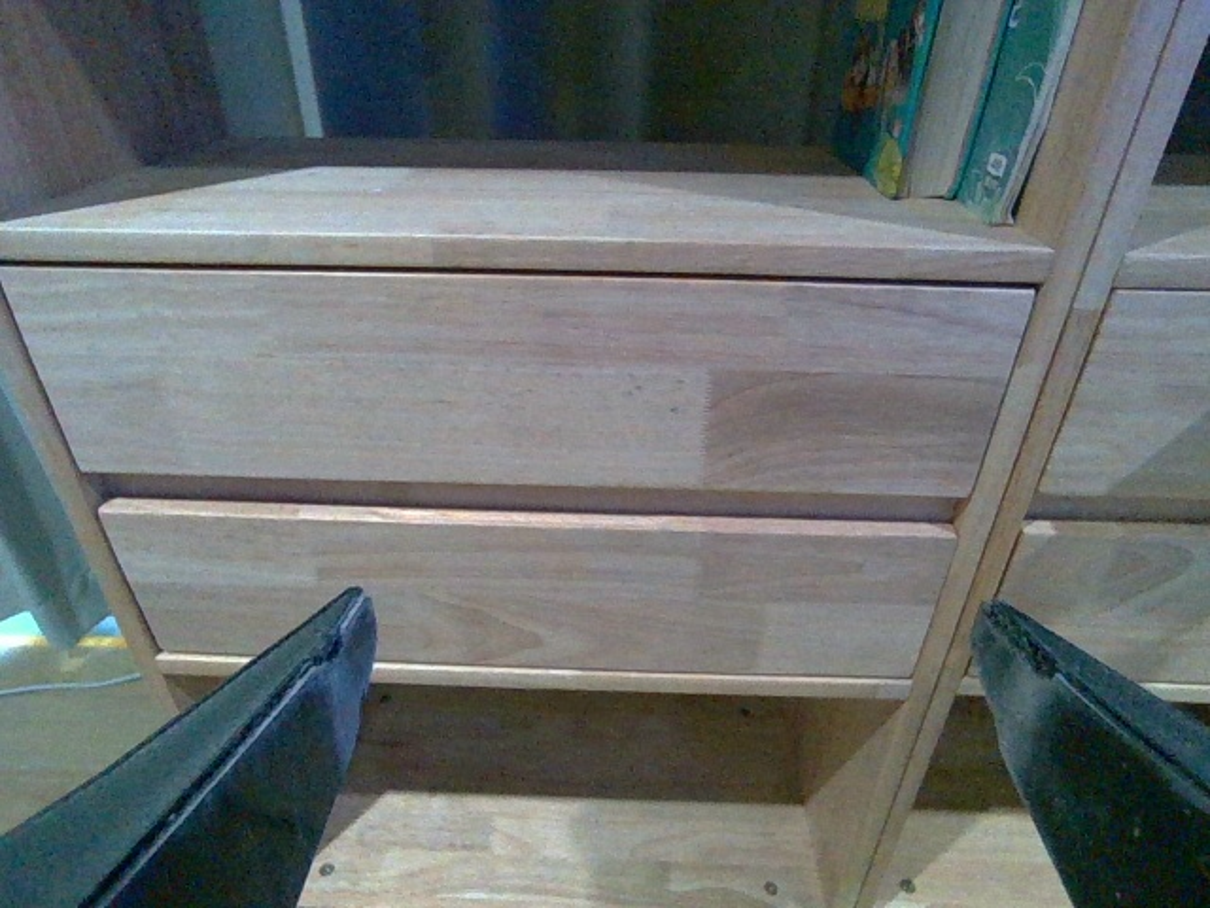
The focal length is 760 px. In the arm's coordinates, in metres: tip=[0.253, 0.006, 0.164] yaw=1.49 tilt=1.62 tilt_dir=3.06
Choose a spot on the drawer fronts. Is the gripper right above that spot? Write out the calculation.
Drawer fronts: at (532, 379)
Where the gripper would land: (654, 821)
Offset right in the picture ~ -0.045 m
Offset up in the picture ~ 0.323 m
Picture right, in the arm's axes = (cos(yaw), sin(yaw)) = (cos(1.49), sin(1.49)) = (0.081, 0.997)
Picture up, in the arm's axes = (-sin(yaw), cos(yaw)) = (-0.997, 0.081)
Move = offset right * picture right + offset up * picture up = -0.045 * (0.081, 0.997) + 0.323 * (-0.997, 0.081) = (-0.326, -0.019) m
Goal = tip + move = (0.253, 0.006) + (-0.326, -0.019) = (-0.073, -0.013) m
Length of the move = sqrt((-0.326)**2 + (-0.019)**2) = 0.327 m
Lined up (within 0.02 m)? 0.327 >= 0.02, so no
